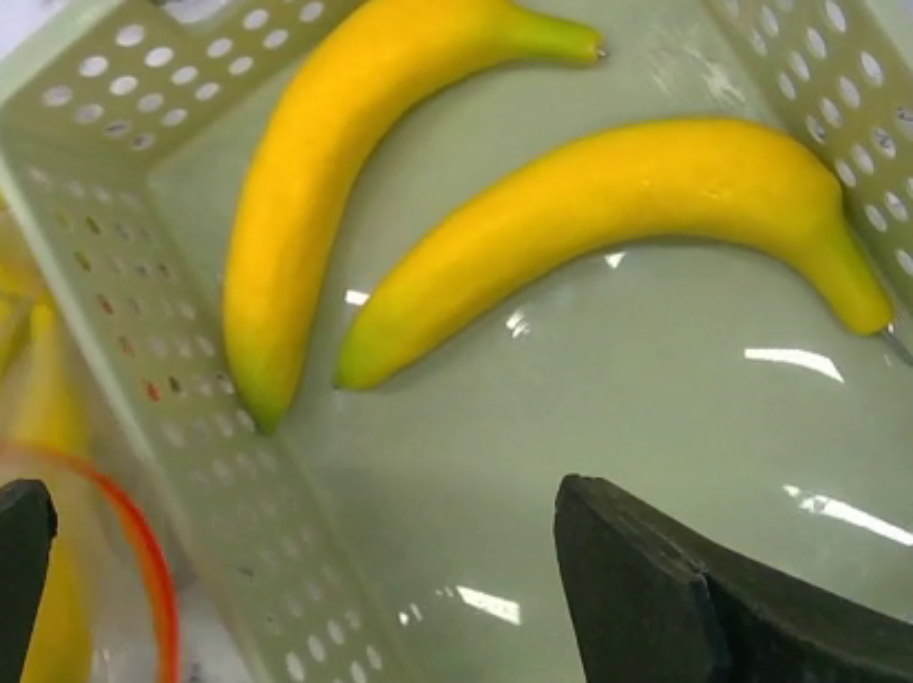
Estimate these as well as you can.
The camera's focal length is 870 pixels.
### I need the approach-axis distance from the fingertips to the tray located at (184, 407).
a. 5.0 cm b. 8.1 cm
b. 8.1 cm

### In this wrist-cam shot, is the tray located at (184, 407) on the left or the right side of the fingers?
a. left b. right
a. left

